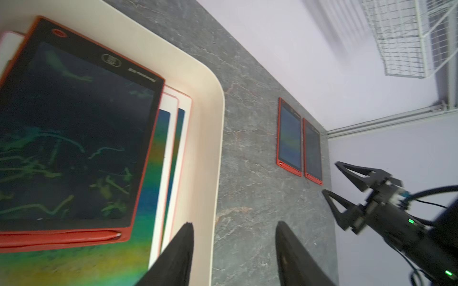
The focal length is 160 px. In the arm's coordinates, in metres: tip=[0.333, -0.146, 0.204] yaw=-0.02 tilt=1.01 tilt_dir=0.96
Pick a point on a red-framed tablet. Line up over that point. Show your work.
Red-framed tablet: at (80, 98)
Going straight down, the gripper lands at: (147, 212)
Error right in the image ≈ -0.092 m
Error up in the image ≈ 0.122 m
Image right, in the arm's axes = (cos(yaw), sin(yaw)) = (cos(-0.02), sin(-0.02)) = (1.000, -0.020)
Image up, in the arm's axes = (-sin(yaw), cos(yaw)) = (0.020, 1.000)
Move = error right * image right + error up * image up = -0.092 * (1.000, -0.020) + 0.122 * (0.020, 1.000) = (-0.090, 0.124) m
Target = tip + move = (0.333, -0.146) + (-0.090, 0.124) = (0.243, -0.022) m
Distance to move = sqrt((-0.090)^2 + 0.124^2) = 0.153 m
Lined up before the move (within 0.02 m)? 0.153 >= 0.02, so no
